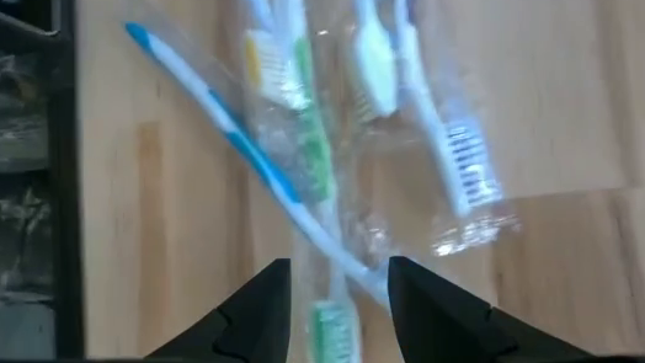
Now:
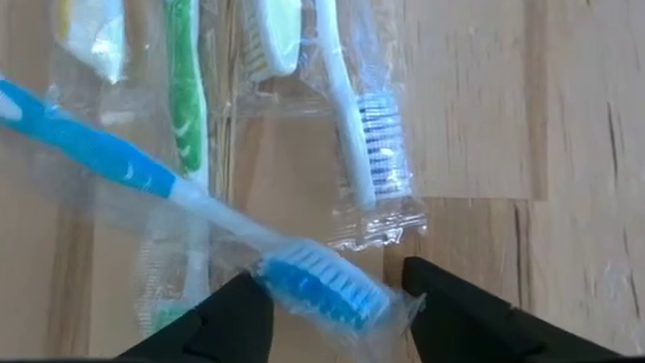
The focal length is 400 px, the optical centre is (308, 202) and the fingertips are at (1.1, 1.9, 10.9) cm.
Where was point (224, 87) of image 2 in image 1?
[340, 129]
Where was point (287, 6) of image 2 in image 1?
[384, 59]
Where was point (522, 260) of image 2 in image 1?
[627, 247]
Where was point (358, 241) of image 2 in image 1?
[459, 241]
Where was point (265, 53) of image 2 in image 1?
[368, 101]
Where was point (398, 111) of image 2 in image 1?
[480, 132]
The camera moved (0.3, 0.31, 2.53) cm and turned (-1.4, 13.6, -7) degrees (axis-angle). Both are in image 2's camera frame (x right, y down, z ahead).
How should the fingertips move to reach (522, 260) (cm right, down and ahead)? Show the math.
Match in image 1: (627, 247)
Lens distortion: small
Without the rotation = (627, 247) rotated by (1.4, -13.6, 7) degrees = (488, 260)
Parallax in x = 488 - 522 = -34 px
Pixels from centre = 488 - 308 = 180 px
Depth = (focal length * move right - pixels from centre * move ahead) / parallax = (400 * 0.3 - 180 * 2.53) / (-34) = (120 - 455.4) / (-34) = -335.4 / (-34) = 9.9 cm
Right of the camera = (x - centre x) * depth / focal length = (522 - 308) * 9.9 / 400 = 5.3 cm
Down from the camera = (y - centre y) * depth / focal length = (260 - 202) * 9.9 / 400 = 1.4 cm
From the fingertips = (right, down, depth) - fingertips = (5.3, 1.4, 9.9) - (1.1, 1.9, 10.9) = (4.2, -0.5, -1.0) cm
If I closed now, would that point be between the fingertips? maybe
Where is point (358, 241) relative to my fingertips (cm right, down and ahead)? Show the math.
Match in image 1: (459, 241)
Lens distortion: small
Without the rotation = (459, 241) rotated by (1.4, -13.6, 7) degrees = (353, 241)
Parallax in x = 353 - 358 = -5 px, too small to triangulate
Estimated depth ≈ 10.8 cm
Right of the camera = (x - centre x) * depth / focal length = (358 - 308) * 10.8 / 400 = 1.4 cm
Down from the camera = (y - centre y) * depth / focal length = (241 - 202) * 10.8 / 400 = 1.1 cm
From the fingertips = (right, down, depth) - fingertips = (1.4, 1.1, 10.8) - (1.1, 1.9, 10.9) = (0.3, -0.8, -0.1) cm
If I closed now, would that point be between the fingertips? yes
